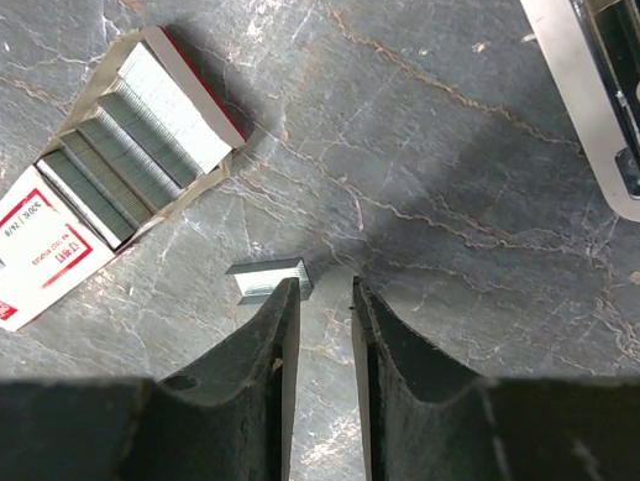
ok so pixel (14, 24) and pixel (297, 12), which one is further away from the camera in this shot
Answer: Of pixel (14, 24) and pixel (297, 12), the one farther from the camera is pixel (14, 24).
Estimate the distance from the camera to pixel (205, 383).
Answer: The distance from the camera to pixel (205, 383) comes out to 0.074 m.
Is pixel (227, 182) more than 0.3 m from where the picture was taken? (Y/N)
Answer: N.
